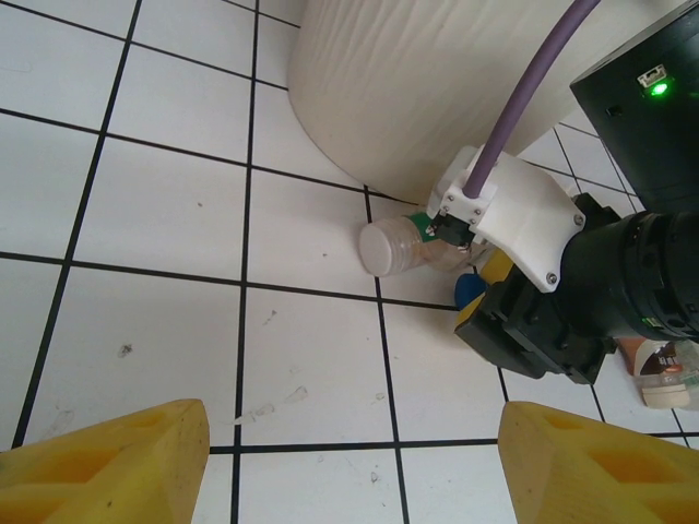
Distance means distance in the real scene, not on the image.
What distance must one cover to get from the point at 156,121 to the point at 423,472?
11.90 inches

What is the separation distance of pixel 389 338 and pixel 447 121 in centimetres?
15.6

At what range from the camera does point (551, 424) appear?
78 mm

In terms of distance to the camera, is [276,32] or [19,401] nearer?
[19,401]

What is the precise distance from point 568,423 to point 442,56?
239 mm

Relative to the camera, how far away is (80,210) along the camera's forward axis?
25.9 centimetres

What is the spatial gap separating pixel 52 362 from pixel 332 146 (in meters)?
0.244

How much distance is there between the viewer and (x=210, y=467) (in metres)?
0.223

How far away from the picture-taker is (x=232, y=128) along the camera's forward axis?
339 millimetres

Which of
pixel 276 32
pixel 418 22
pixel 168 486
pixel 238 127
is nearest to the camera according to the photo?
pixel 168 486

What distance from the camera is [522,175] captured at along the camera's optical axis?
0.722 ft

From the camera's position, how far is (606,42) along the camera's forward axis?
24.1 centimetres

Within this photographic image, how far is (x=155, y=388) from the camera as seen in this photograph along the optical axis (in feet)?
0.754

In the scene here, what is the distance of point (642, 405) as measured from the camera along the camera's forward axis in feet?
1.258

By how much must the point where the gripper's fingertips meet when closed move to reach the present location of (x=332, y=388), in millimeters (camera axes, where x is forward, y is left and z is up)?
(178, 11, -43)

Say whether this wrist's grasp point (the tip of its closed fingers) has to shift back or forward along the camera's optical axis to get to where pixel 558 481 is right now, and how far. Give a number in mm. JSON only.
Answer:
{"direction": "back", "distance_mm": 25}

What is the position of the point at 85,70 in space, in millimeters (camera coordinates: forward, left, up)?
(308, 188, 140)

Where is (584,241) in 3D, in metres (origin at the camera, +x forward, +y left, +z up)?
(0.211, -0.117, 0.011)

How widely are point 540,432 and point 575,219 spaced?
0.182 m

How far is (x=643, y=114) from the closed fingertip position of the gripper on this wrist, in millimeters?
140

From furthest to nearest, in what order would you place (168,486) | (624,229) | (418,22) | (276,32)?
(276,32) → (418,22) → (624,229) → (168,486)

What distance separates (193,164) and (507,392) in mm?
287

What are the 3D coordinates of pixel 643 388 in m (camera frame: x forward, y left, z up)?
(0.383, -0.266, -0.111)

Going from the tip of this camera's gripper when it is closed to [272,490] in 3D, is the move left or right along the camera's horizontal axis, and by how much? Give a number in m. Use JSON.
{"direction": "left", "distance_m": 0.041}

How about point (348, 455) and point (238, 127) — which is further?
point (238, 127)

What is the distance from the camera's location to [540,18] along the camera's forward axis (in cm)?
22.8

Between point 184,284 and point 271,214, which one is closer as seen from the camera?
point 184,284
